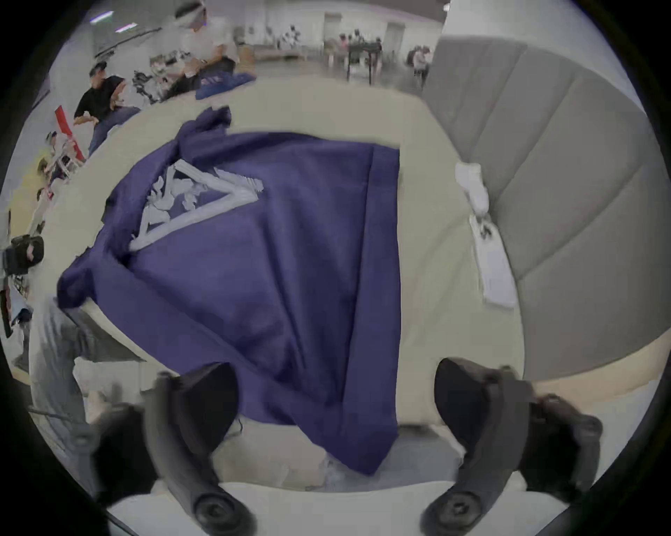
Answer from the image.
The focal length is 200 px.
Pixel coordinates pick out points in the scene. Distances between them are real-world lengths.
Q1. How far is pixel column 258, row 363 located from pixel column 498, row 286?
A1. Approximately 32.6 cm

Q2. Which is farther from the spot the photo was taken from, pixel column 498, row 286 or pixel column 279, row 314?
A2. Pixel column 498, row 286

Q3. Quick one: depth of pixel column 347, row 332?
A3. Approximately 19.0 cm

